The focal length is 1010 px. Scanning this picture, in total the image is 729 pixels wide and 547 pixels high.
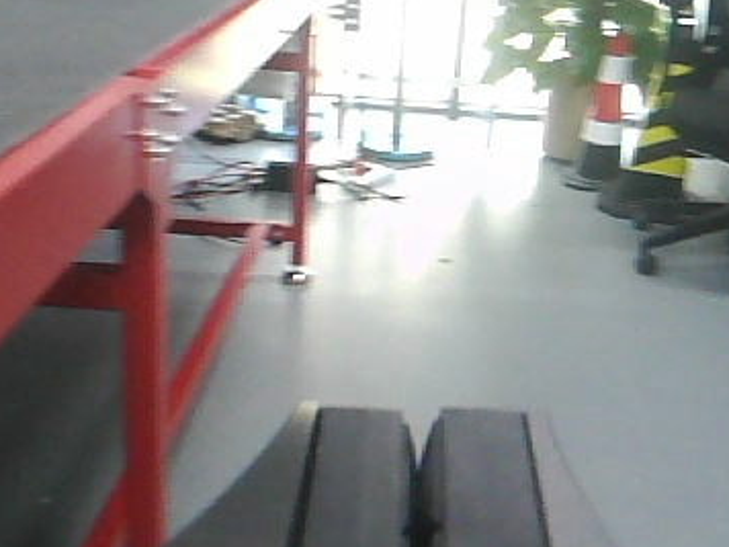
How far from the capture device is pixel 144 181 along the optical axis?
0.879 meters

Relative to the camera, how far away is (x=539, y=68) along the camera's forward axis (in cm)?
350.8

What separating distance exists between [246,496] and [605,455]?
70.14 inches

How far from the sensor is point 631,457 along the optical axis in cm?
179.6

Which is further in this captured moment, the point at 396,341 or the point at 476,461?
the point at 396,341

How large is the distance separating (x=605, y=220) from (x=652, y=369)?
99.3cm

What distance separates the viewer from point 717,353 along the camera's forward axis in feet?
7.247

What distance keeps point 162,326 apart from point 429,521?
1.047 meters

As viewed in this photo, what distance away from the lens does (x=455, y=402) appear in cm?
196.1

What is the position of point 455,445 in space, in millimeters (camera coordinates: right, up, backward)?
(10, -19, -113)

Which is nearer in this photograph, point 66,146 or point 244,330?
point 66,146

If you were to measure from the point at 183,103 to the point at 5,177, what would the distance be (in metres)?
0.270

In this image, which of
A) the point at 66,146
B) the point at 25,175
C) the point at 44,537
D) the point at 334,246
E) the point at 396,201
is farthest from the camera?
the point at 396,201

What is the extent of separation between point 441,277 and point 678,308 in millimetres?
588

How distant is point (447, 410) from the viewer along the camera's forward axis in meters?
0.117

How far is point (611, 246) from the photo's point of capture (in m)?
2.821

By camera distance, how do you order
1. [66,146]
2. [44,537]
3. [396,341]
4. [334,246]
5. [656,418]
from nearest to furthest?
[66,146]
[44,537]
[656,418]
[396,341]
[334,246]

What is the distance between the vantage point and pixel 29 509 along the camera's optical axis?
1.586 m

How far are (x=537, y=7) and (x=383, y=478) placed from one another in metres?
3.389

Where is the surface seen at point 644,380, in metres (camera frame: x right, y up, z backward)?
(0.581, -0.220, -2.080)

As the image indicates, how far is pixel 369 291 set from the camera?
246.2 centimetres

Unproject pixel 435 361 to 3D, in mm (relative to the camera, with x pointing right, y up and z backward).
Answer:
(151, -185, -2123)

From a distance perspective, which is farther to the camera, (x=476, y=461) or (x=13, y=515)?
(x=13, y=515)
